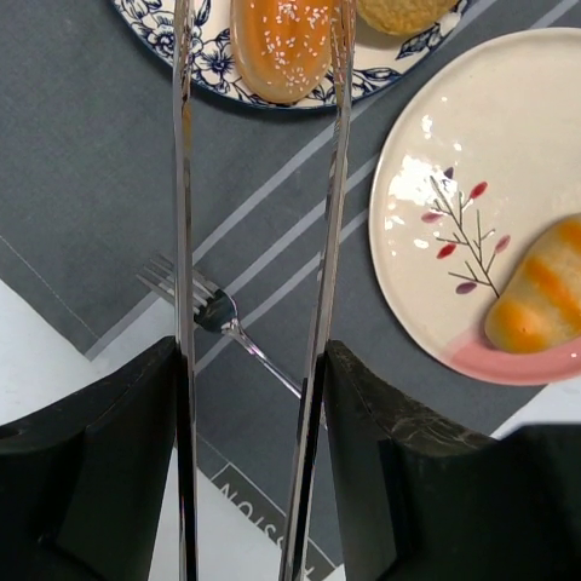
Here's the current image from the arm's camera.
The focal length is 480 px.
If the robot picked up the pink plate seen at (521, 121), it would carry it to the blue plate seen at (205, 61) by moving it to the left in the frame.
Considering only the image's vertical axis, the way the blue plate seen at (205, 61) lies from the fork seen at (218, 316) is up.
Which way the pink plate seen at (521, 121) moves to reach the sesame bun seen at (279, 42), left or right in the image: left.
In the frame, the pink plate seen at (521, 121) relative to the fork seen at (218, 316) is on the right.
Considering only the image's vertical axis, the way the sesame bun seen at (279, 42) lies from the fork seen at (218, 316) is up.
